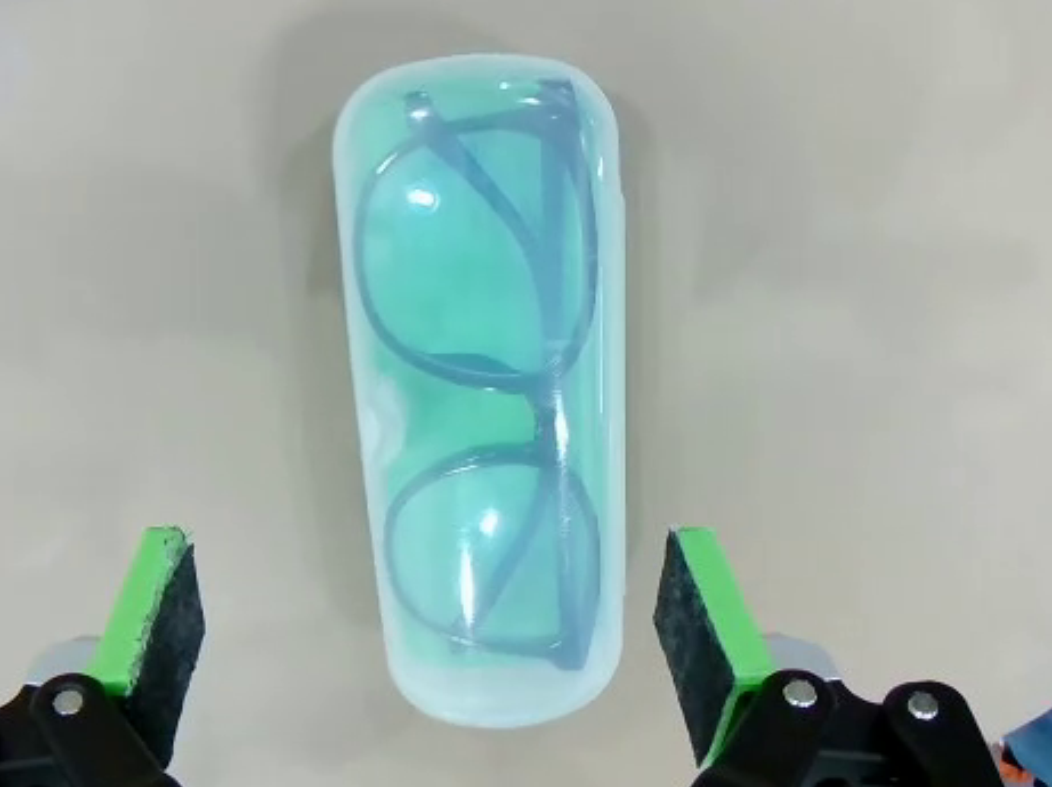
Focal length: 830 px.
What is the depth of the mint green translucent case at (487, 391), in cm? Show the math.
Real span ≈ 6.1 cm
Edge pixels: (357, 401), (623, 382)
Span in pixels = √((623 - 357)² + (401 - 382)²) = 267 px
Depth = focal length · real span / span in pixels = 830 · 6.1 / 267 = 19.0 cm
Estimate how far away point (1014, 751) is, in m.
1.184
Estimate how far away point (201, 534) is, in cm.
21.3
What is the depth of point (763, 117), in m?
0.192
